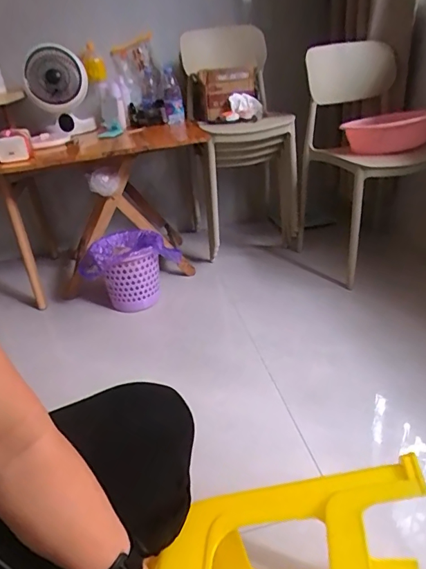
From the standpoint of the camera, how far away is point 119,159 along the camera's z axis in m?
1.372

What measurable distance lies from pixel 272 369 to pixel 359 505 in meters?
0.688

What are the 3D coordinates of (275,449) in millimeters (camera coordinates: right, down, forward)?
(136, 359, 945)

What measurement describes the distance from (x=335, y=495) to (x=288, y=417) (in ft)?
1.751

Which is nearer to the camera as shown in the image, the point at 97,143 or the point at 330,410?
the point at 330,410

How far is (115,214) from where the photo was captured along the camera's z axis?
1472mm

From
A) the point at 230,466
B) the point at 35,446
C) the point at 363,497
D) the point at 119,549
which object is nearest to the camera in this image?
the point at 35,446

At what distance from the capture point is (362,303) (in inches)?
57.31

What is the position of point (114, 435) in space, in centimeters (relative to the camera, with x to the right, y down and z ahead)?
(-11.0, 16.8, 48.3)

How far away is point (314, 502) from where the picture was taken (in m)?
0.488

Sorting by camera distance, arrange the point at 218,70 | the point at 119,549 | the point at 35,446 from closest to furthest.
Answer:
1. the point at 35,446
2. the point at 119,549
3. the point at 218,70

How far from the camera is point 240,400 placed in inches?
42.29

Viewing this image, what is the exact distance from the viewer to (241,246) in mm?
1794

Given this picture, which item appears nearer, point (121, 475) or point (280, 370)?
point (121, 475)

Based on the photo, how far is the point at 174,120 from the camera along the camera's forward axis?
4.897 feet

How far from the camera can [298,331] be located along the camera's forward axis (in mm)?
1251

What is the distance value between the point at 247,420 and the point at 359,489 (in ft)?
1.813

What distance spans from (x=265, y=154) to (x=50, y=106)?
0.767 m

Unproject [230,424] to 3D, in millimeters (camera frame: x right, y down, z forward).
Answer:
(41, 328, 1018)

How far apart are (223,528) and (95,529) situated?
194 mm

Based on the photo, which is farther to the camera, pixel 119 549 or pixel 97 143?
pixel 97 143

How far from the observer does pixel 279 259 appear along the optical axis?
1.666 metres

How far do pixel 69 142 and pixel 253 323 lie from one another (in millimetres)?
860
